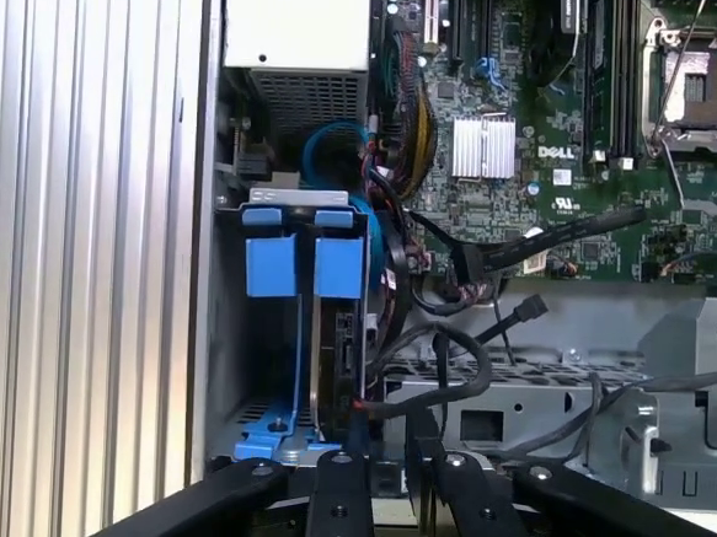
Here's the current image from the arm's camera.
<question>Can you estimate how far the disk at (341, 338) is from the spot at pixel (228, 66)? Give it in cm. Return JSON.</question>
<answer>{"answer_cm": 12.8}</answer>
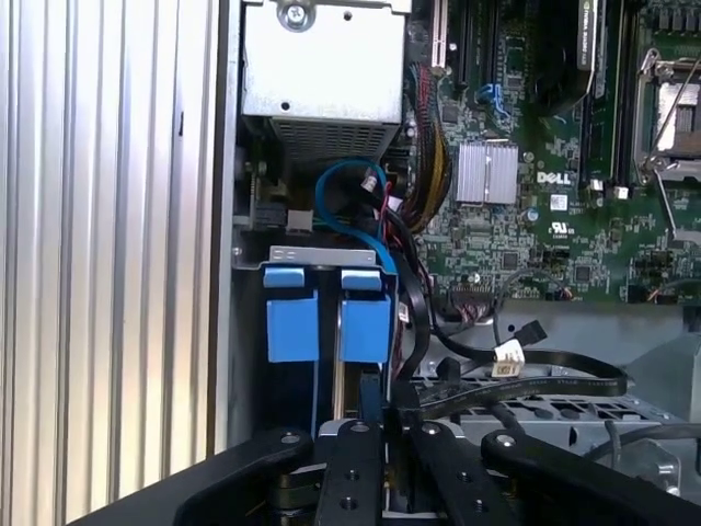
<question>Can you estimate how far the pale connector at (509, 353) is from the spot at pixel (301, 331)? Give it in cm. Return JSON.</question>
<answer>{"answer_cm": 10.5}</answer>
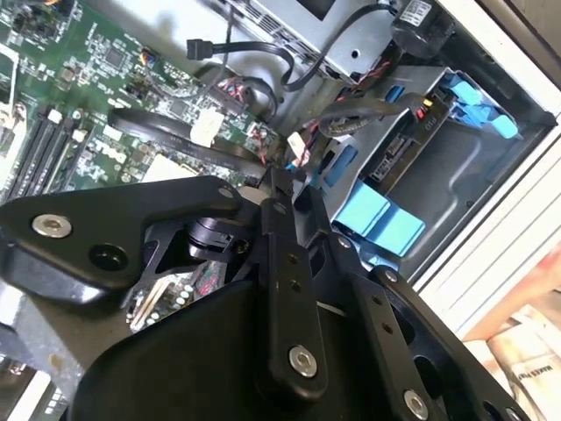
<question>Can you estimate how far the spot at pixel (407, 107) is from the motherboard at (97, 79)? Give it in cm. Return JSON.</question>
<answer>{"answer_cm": 23.5}</answer>
